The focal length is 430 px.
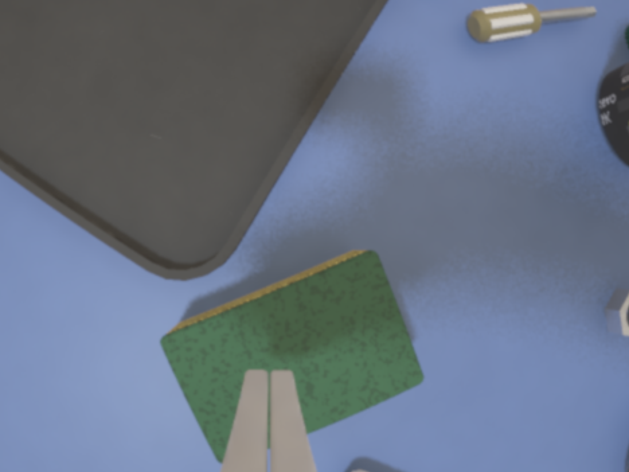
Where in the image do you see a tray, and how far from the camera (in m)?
[144,104], 0.182 m

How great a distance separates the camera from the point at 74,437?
17.6 cm

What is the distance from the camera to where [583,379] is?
0.685ft

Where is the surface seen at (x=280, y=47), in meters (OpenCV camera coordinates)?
(-0.015, -0.089, 0.190)

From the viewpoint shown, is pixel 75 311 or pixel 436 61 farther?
pixel 436 61

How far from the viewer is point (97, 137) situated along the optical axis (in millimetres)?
179

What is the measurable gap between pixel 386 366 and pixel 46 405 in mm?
166

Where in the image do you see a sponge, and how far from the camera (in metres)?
(304, 335), 0.157 metres

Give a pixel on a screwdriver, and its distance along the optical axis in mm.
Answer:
[519,20], 190 mm

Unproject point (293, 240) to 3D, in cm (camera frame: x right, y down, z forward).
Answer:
(-0.9, 0.2, 19.2)

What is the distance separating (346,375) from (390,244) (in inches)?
2.61

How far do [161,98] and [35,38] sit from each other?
0.282ft

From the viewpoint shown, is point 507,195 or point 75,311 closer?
point 75,311

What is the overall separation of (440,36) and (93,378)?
0.245 metres

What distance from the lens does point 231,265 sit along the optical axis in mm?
188

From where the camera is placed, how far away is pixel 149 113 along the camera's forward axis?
0.183 m

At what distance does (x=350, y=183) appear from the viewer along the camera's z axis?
19.5cm

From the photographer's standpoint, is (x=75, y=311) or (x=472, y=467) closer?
(x=75, y=311)

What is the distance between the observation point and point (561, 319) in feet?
0.680

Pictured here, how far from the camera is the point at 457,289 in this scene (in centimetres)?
20.0
